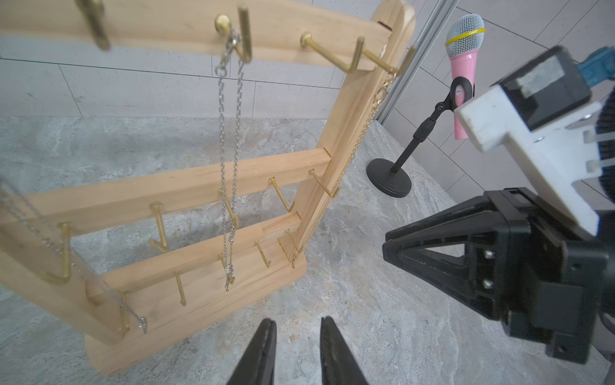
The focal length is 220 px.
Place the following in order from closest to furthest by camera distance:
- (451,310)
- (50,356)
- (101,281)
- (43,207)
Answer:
1. (43,207)
2. (101,281)
3. (50,356)
4. (451,310)

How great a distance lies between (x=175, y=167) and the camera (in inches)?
13.95

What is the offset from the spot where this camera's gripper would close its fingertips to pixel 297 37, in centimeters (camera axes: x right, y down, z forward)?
(-0.1, -12.2, 0.5)

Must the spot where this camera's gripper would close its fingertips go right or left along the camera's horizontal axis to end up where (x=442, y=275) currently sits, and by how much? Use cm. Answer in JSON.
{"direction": "right", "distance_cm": 11.2}

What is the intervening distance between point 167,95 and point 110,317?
0.40 meters

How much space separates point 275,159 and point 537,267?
17.4cm

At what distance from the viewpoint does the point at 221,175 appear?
14.4 cm

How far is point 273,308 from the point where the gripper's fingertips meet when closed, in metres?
0.20

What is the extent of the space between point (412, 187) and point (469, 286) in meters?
0.41

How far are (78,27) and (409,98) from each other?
75.9 cm

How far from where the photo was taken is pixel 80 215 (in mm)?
110

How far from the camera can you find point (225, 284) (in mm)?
262

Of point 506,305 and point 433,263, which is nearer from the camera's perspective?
point 506,305

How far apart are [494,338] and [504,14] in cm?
60.5

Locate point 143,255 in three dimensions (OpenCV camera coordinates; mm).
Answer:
(-192, 62, 267)

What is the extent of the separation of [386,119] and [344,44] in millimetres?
708

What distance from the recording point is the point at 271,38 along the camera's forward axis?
0.10 m

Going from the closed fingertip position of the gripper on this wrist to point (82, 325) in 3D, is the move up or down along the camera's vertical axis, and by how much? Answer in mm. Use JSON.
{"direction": "down", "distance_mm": 34}

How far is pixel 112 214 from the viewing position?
0.392 ft

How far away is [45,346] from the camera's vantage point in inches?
7.81

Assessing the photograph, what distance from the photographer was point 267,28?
9.2 centimetres

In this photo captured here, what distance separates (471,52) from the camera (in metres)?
0.34

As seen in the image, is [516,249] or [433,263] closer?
[516,249]

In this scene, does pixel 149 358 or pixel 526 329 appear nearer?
pixel 526 329

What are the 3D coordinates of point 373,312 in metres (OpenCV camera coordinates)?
(0.109, 0.151, 0.313)

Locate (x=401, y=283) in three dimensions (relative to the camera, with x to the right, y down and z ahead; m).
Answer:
(0.171, 0.127, 0.357)

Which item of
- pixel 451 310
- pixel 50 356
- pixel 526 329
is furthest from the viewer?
pixel 451 310
